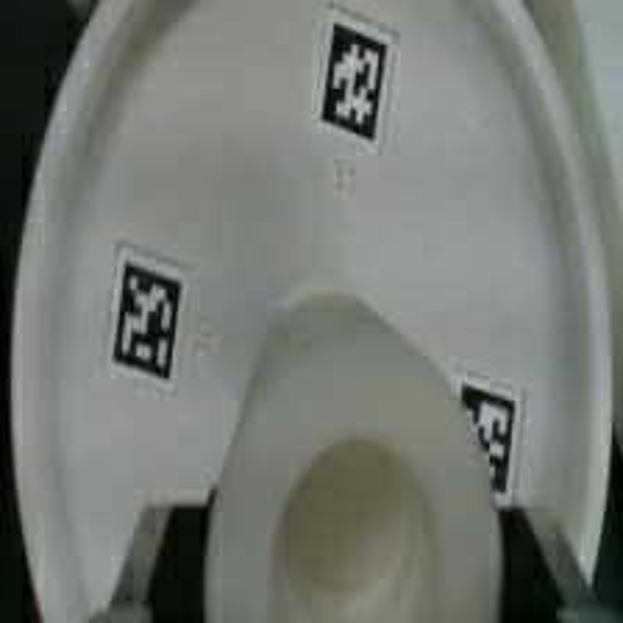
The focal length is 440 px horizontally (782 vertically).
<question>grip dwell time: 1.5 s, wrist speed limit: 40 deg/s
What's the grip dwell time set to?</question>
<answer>The grip dwell time is 1.5 s.</answer>
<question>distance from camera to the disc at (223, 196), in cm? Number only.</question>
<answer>15.6</answer>
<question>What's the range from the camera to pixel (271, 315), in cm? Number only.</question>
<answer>15.8</answer>
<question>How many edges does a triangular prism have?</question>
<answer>Nine</answer>
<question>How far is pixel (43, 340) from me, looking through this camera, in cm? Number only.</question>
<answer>14.3</answer>
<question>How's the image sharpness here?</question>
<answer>A bit soft and low-res</answer>
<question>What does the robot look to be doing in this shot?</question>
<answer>It seems to be gripping or handling a round white part that has square markers on it.</answer>
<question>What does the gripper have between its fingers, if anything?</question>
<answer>A white, hollow cylindrical post</answer>
